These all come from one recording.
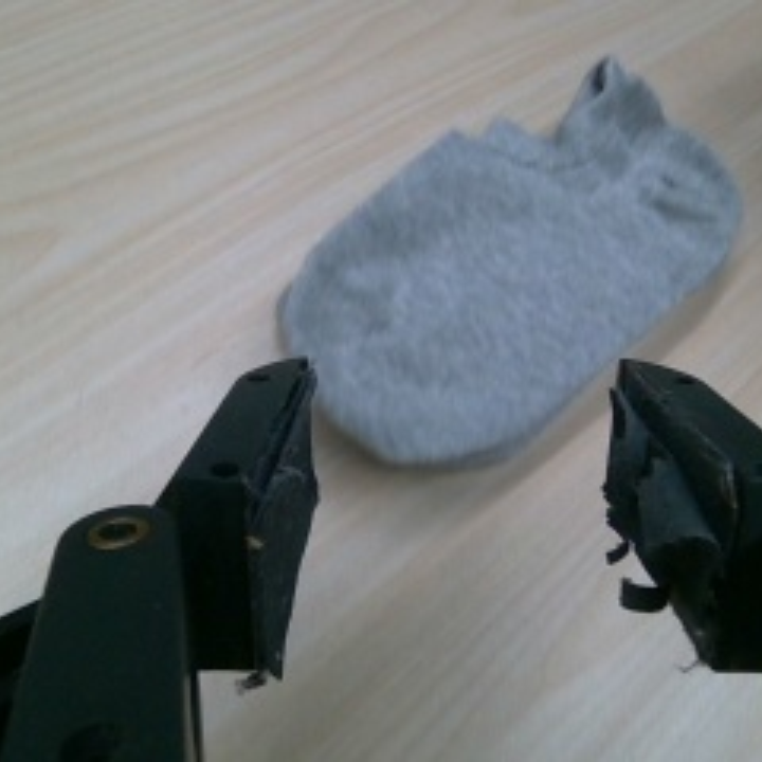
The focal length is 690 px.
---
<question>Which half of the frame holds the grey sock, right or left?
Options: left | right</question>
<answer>right</answer>
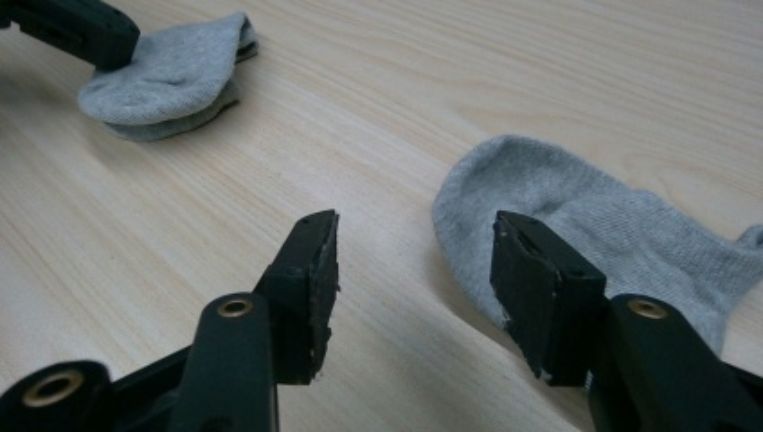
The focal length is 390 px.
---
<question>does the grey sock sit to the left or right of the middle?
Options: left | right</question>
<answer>left</answer>
